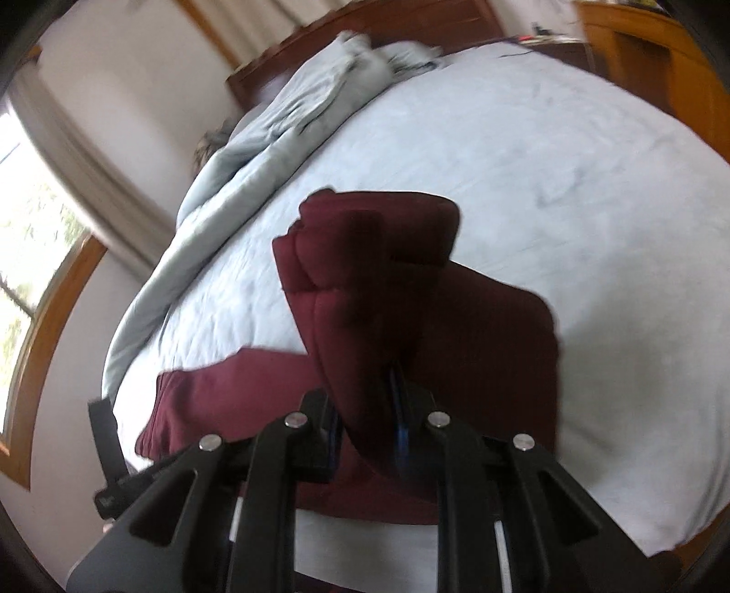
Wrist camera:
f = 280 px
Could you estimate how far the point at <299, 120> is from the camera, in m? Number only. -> 0.850
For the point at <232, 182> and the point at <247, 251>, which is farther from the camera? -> point at <232, 182>
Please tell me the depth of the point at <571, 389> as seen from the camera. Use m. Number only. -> 0.172
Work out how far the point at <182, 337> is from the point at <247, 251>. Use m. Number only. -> 0.272
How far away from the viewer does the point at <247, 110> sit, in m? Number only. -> 1.512
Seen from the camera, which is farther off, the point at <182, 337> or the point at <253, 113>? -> point at <253, 113>
